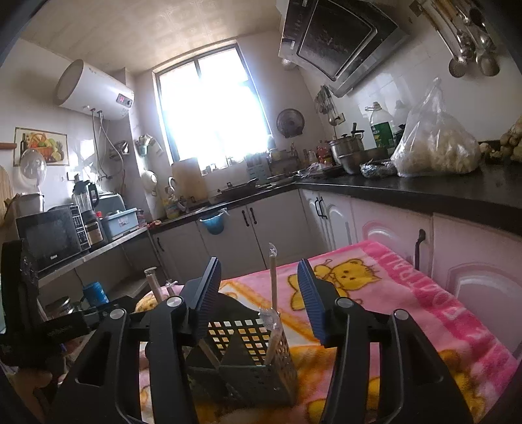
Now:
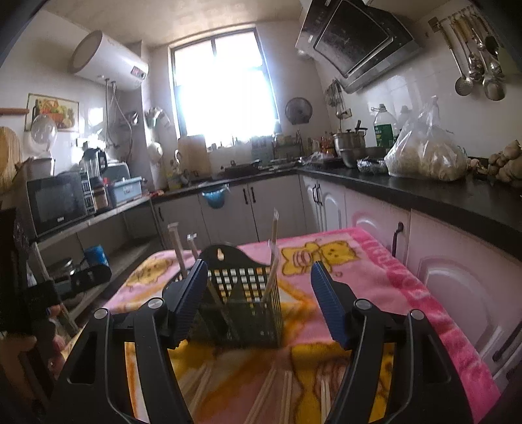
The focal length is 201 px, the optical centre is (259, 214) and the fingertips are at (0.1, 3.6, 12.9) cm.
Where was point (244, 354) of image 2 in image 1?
[251, 414]
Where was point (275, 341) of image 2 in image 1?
[288, 398]
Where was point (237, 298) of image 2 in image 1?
[237, 352]
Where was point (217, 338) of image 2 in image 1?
[218, 397]
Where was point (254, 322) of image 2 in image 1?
[259, 378]
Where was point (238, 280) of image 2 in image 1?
[235, 331]
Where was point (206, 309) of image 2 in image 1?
[198, 371]
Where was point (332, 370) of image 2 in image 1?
out of view
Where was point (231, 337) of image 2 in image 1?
[233, 397]
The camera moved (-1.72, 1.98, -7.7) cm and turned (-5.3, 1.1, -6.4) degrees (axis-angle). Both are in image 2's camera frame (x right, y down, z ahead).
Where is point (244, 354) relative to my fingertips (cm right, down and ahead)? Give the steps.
In image 1: (251, 414)
Lens distortion: too large to triangulate
Estimated depth: about 25.6 cm
Right of the camera: about -2.4 cm
Down from the camera: about 21.7 cm
From the fingertips = (right, down, depth) - fingertips = (-2.4, 21.7, 25.6) - (0.1, 3.6, 12.9) = (-2.5, 18.1, 12.7) cm
Between the fingers? no
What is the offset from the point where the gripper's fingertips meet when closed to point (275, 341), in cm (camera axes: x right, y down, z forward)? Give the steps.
In image 1: (288, 398)
Lens distortion: too large to triangulate
Estimated depth: about 25.9 cm
Right of the camera: about 2.4 cm
Down from the camera: about 19.2 cm
From the fingertips = (right, down, depth) - fingertips = (2.4, 19.2, 25.9) - (0.1, 3.6, 12.9) = (2.3, 15.6, 13.0) cm
Between the fingers? no
